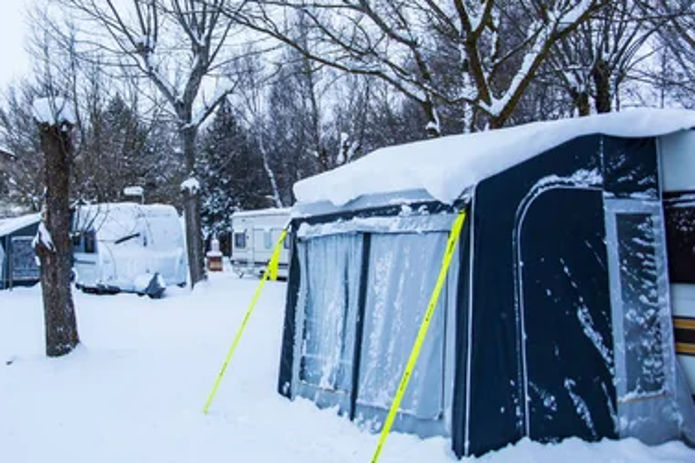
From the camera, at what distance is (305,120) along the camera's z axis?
86.7 ft

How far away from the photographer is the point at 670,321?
5375mm

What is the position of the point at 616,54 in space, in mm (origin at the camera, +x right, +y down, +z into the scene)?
(3784, -2517, 9806)

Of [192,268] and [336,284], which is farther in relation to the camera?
[192,268]

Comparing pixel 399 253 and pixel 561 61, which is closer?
pixel 399 253

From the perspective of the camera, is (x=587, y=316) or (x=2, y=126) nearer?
(x=587, y=316)

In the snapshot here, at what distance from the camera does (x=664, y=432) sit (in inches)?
208

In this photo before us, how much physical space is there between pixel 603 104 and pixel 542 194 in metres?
5.64

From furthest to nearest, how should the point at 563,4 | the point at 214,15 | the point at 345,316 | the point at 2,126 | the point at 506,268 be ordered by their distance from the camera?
1. the point at 2,126
2. the point at 214,15
3. the point at 563,4
4. the point at 345,316
5. the point at 506,268

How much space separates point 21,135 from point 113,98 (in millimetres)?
4283

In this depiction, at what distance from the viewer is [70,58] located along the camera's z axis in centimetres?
1074

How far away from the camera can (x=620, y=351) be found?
203 inches

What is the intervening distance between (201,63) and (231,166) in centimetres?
1942

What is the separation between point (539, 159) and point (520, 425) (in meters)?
1.84

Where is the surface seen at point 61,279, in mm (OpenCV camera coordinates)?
(-3577, 606, 8093)

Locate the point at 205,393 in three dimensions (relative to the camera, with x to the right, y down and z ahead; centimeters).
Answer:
(-142, 161, 662)

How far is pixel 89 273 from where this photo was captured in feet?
53.1

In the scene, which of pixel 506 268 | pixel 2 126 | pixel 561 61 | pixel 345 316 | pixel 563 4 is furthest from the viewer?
pixel 2 126

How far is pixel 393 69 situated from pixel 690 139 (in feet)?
11.9

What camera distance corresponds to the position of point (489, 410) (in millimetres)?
4614

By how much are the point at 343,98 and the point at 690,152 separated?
67.3 ft

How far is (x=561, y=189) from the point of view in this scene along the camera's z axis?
5030 millimetres

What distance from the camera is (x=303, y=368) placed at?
6218 mm
